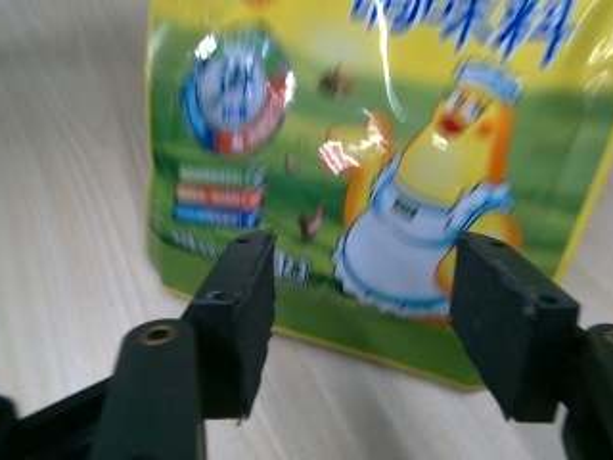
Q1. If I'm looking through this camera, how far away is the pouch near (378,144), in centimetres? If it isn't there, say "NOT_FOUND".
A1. 13 cm.

